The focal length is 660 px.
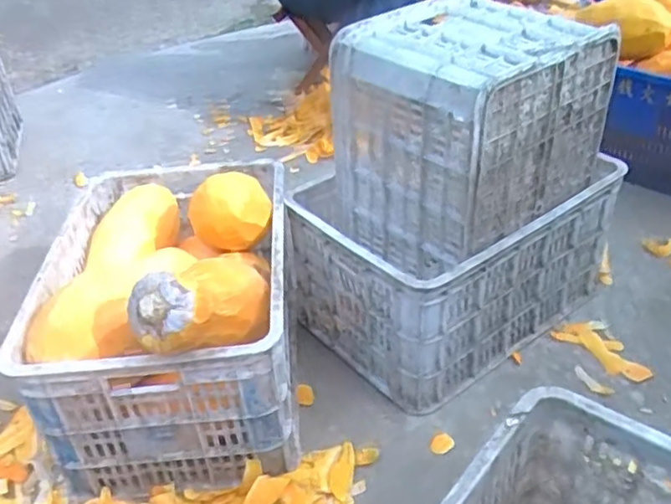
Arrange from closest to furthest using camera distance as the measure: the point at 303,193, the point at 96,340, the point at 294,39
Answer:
the point at 96,340
the point at 303,193
the point at 294,39

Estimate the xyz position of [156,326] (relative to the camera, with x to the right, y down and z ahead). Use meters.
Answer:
(-0.202, 0.084, 0.749)

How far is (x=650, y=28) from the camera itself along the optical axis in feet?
4.276

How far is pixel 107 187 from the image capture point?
118.5 cm

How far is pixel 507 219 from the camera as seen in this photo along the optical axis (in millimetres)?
961

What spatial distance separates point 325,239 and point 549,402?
434 mm

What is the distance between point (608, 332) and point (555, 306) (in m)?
0.098

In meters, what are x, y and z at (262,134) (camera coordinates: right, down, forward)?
(-0.205, -0.329, 1.863)

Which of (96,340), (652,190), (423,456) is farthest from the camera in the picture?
(652,190)

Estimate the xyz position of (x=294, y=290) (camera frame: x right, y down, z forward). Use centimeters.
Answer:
(-7.6, 7.0, 122.6)

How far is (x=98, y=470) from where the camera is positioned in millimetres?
918

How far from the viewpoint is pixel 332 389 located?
109.5 cm

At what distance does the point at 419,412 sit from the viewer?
3.348 ft

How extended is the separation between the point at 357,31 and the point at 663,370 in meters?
0.710

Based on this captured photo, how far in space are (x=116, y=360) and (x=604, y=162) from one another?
809 millimetres

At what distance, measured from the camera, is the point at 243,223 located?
101.0 centimetres

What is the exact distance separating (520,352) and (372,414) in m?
0.276

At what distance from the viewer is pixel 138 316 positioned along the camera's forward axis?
0.755 m

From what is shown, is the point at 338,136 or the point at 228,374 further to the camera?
the point at 338,136

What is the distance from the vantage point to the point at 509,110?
844mm

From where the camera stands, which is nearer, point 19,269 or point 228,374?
point 228,374

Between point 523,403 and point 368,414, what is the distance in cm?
38.8

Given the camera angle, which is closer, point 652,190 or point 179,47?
point 652,190
